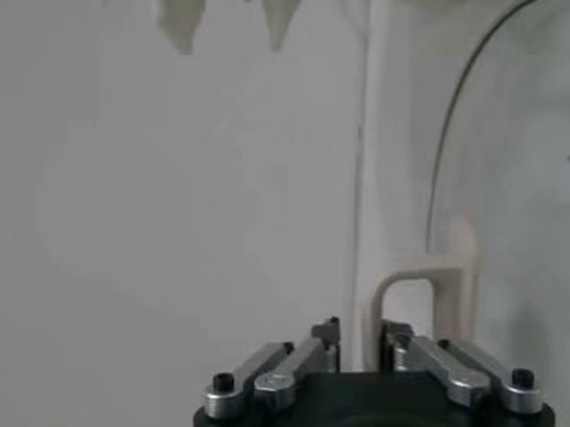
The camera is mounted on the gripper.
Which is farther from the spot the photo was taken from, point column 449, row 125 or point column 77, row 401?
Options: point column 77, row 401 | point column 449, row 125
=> point column 77, row 401
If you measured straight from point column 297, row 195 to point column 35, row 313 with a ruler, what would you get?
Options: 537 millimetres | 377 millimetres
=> 377 millimetres
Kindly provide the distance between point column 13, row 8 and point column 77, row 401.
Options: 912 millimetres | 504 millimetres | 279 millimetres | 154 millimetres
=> 504 millimetres
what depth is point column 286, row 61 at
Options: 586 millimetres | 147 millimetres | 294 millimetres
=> 586 millimetres
